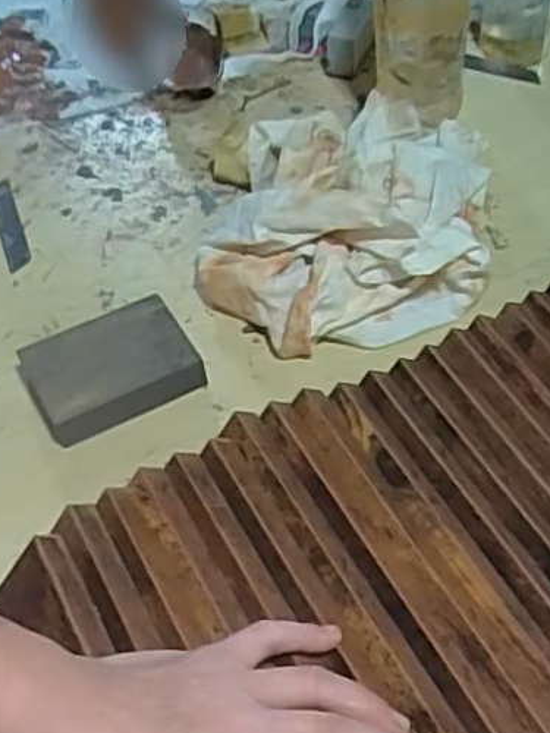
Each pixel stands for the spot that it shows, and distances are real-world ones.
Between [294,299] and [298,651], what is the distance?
250 mm

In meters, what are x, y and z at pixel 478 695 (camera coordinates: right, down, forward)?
(0.096, 0.156, 0.380)

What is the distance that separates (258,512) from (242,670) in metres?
0.105

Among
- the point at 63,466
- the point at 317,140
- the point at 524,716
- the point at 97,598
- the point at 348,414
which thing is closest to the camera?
the point at 524,716

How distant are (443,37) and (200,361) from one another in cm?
31.4

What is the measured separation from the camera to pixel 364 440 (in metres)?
0.479

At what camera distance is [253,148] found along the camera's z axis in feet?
2.229

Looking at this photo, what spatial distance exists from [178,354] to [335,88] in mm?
338

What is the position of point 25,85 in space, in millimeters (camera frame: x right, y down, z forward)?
(-216, -243, 817)

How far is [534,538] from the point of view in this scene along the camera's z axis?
432 millimetres

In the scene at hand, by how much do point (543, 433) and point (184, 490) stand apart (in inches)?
8.02

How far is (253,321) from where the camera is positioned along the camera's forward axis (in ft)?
1.962

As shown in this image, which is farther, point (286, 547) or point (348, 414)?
point (348, 414)

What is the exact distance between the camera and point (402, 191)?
0.616 m

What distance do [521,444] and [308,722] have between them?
0.202 meters

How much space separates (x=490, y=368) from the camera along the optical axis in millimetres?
505

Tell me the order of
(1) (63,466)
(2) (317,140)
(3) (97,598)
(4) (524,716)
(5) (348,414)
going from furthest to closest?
(2) (317,140)
(1) (63,466)
(5) (348,414)
(3) (97,598)
(4) (524,716)

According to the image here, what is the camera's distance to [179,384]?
0.565 m

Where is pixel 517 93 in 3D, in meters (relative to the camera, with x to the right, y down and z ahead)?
(0.211, -0.234, 0.749)

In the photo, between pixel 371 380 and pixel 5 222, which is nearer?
pixel 371 380

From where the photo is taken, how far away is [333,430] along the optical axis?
0.486m

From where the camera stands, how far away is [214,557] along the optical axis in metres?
0.441

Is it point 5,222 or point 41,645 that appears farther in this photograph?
point 5,222
